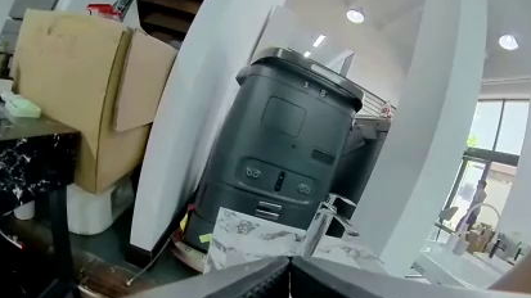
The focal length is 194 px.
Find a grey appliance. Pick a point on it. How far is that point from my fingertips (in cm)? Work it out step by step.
Where the fingertips would meet: pixel (300, 250), depth ~ 11.0 cm
Grey appliance: pixel (281, 152), depth ~ 76.4 cm
Forward = object depth - fingertip depth = 76.4 - 11.0 = 65.4 cm
Right of the fingertips ~ -3.3 cm
Down from the fingertips ~ -8.9 cm
Distance = sqrt(forward**2 + right**2 + down**2) = sqrt(65.4**2 + (-3.3)**2 + (-8.9)**2) = 66.1 cm
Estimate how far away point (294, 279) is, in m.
0.095
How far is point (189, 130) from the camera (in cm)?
74.1
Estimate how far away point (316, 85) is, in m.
0.747
